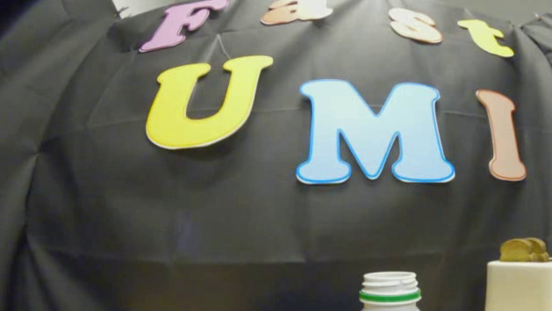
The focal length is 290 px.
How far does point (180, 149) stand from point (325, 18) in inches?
24.73

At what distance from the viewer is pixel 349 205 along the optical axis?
584 mm

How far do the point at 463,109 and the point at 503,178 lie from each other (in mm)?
241

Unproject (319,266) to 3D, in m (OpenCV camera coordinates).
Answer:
(0.086, 0.267, 0.548)

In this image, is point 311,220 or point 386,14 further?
point 386,14

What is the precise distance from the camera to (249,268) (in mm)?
572

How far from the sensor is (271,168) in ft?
2.11

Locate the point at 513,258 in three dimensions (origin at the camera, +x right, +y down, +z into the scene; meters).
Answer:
(0.475, 0.213, 0.376)

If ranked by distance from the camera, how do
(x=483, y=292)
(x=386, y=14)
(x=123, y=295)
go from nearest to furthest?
(x=483, y=292)
(x=123, y=295)
(x=386, y=14)

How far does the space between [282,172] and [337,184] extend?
128 mm

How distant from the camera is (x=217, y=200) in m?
0.64

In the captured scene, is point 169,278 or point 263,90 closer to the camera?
point 169,278

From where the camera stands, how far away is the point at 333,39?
77.1 cm

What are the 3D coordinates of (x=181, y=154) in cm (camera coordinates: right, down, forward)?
(-24.5, -1.5, 70.0)

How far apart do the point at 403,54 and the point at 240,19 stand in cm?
53.9

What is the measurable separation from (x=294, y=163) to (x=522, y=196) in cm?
61.2

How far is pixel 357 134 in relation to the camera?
2.099 feet

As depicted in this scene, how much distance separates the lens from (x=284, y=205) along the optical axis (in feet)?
1.99

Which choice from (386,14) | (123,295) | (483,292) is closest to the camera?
(483,292)

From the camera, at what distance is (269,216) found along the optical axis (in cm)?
60.5

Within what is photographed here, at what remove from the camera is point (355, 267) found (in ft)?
1.75

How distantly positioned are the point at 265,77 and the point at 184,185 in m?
0.38

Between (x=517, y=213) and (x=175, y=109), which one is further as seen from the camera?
(x=175, y=109)
